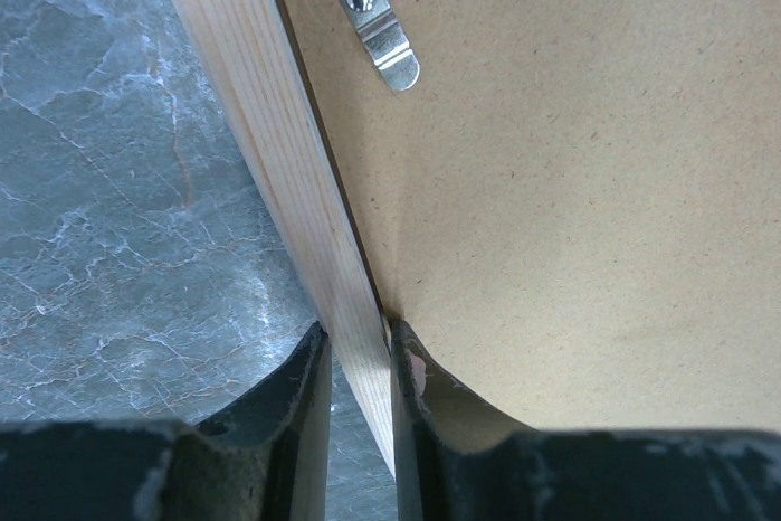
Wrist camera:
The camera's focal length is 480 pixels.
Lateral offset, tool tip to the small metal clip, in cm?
Right 0.7 centimetres.
